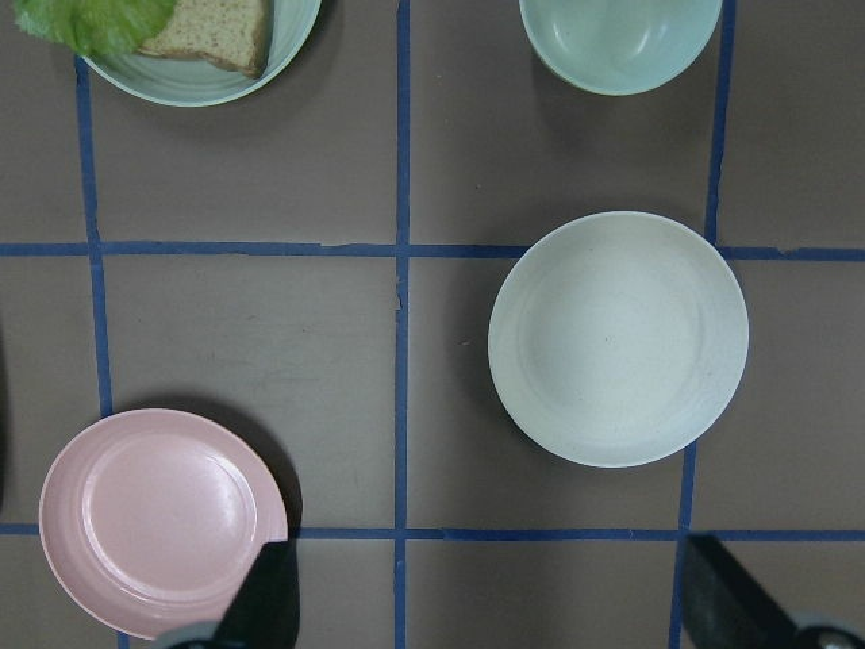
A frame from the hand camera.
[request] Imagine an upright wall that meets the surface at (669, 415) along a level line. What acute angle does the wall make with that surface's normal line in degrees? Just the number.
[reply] 25
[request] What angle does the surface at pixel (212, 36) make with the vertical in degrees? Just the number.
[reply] 89
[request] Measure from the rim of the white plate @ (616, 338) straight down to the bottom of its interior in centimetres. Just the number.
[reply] 2.0
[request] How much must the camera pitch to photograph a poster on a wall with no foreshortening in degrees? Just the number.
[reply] 80
